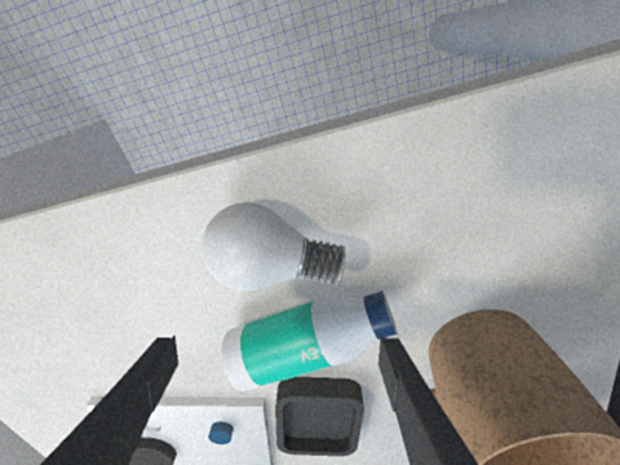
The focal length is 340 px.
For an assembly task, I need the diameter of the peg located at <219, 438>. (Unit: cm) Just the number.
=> 2
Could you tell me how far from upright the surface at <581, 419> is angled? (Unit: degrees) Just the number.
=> 0
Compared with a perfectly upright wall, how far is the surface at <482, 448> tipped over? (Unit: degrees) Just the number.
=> 0
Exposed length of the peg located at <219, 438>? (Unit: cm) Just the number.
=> 1
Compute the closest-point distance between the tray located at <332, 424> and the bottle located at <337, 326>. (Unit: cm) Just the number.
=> 4
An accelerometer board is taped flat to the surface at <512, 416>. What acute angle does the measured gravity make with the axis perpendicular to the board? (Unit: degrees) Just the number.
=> 89
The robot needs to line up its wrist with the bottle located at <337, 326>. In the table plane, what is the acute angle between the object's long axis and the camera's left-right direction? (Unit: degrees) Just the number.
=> 24
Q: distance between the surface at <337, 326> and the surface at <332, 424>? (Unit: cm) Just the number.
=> 16
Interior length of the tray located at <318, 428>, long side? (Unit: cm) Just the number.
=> 8
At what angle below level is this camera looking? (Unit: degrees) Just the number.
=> 60
